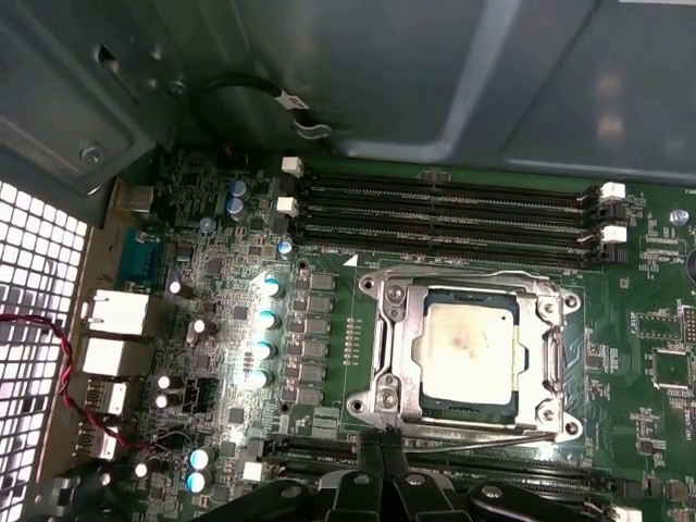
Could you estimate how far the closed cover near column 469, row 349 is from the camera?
Approximately 18.8 cm.
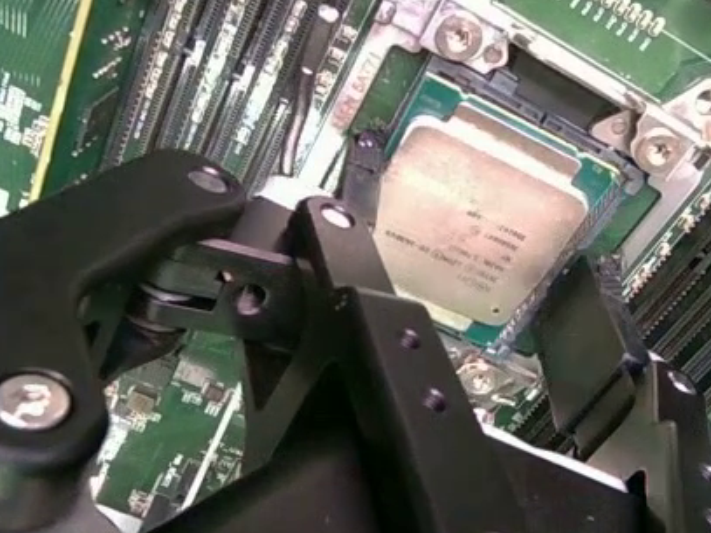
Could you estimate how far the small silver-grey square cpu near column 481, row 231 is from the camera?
Approximately 14.7 cm.
